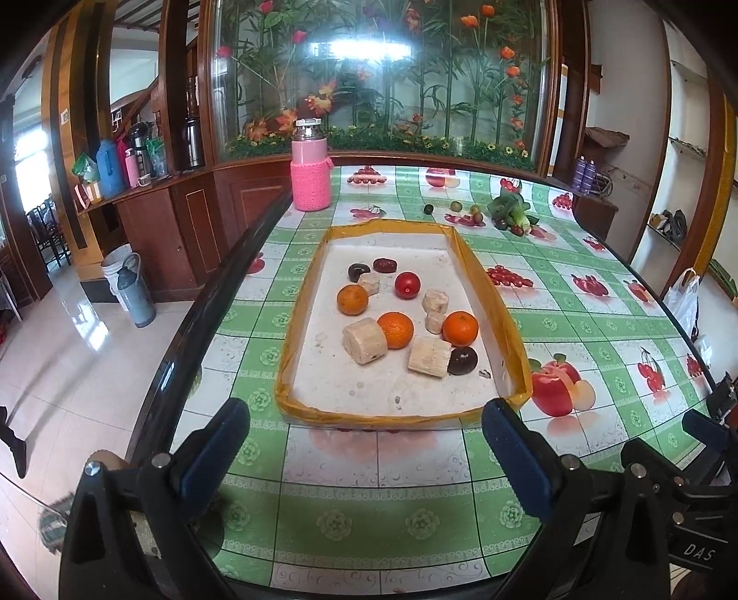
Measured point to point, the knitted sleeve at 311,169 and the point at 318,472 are 487 millimeters apart.
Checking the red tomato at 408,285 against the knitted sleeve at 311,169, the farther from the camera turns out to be the knitted sleeve.
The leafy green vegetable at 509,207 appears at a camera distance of 493 millimeters.
